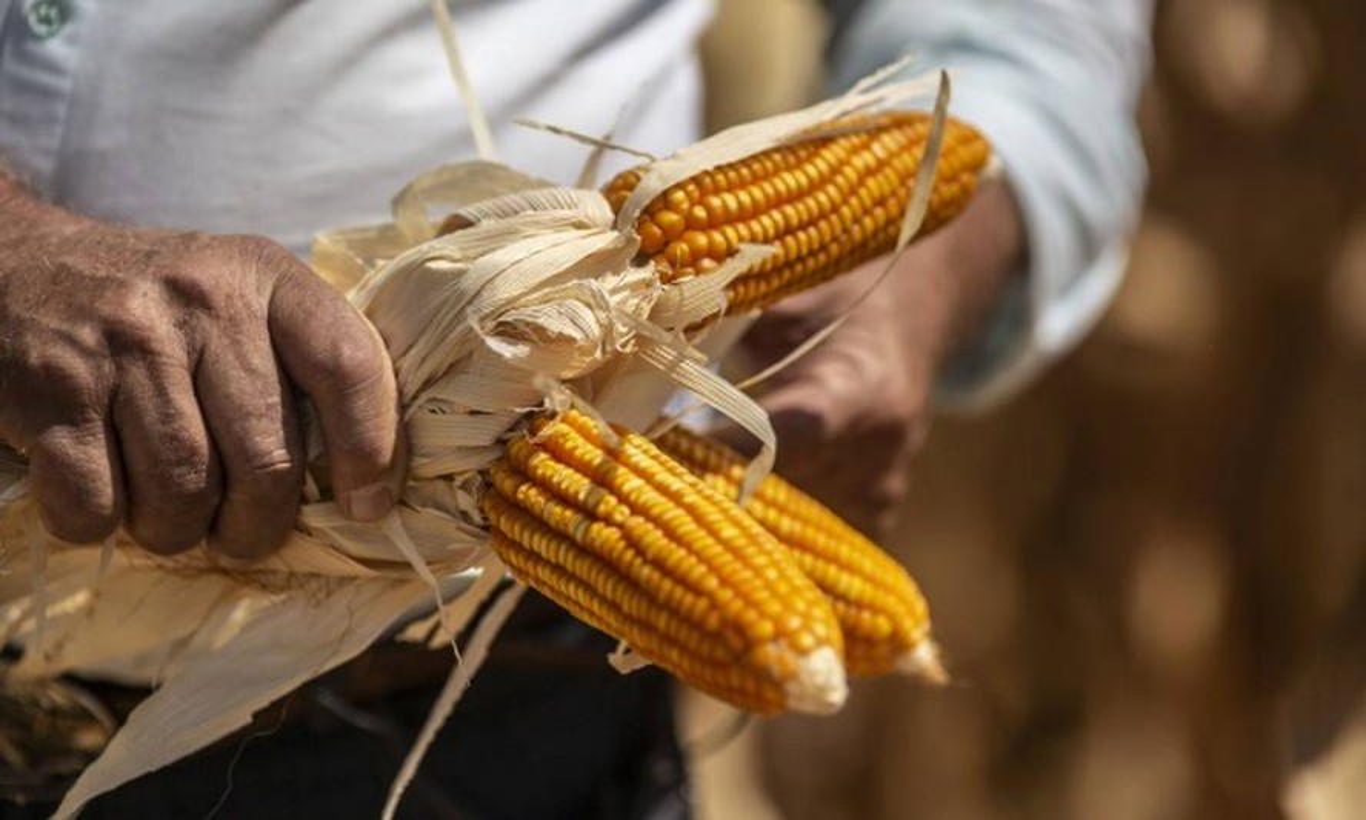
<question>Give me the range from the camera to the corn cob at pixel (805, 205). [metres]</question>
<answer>About 0.953 metres from the camera.</answer>
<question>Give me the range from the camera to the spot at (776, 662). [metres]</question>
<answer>About 0.839 metres from the camera.</answer>
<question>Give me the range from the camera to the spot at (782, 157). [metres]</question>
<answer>About 0.964 metres from the camera.</answer>
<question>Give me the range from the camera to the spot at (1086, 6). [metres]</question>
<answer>About 1.280 metres from the camera.</answer>
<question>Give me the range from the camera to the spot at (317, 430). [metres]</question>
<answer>About 0.901 metres from the camera.</answer>
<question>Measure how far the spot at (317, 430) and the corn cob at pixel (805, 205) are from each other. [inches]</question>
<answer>Looks like 6.0 inches.</answer>
